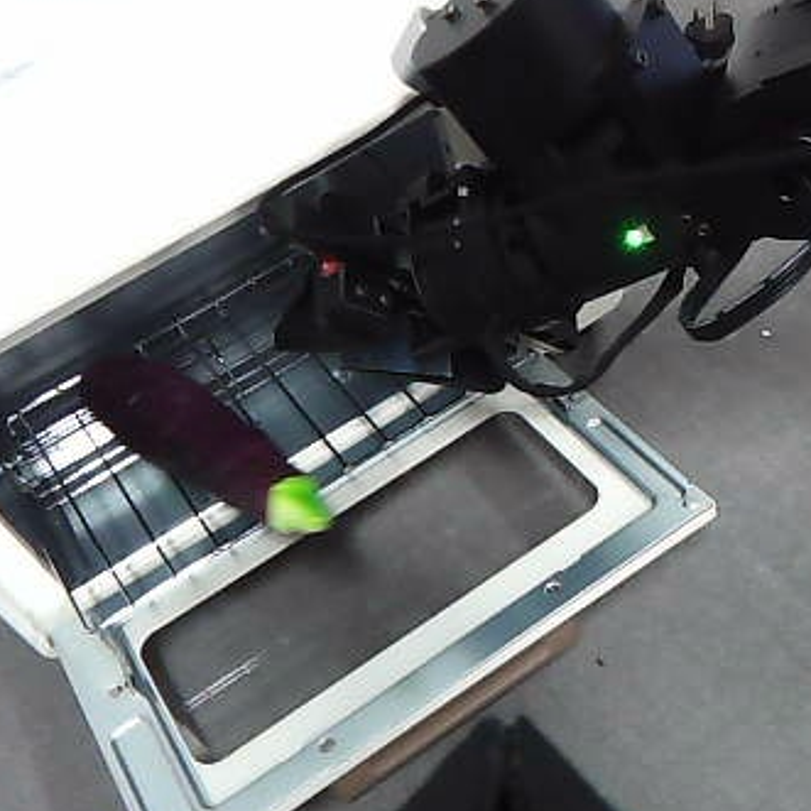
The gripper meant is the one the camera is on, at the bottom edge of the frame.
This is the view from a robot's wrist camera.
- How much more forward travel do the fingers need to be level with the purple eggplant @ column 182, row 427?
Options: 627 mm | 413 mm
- 413 mm
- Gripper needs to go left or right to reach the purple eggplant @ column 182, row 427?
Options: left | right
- left
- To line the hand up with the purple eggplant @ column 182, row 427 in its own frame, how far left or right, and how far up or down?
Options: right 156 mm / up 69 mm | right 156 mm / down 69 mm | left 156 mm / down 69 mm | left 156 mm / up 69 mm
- left 156 mm / down 69 mm
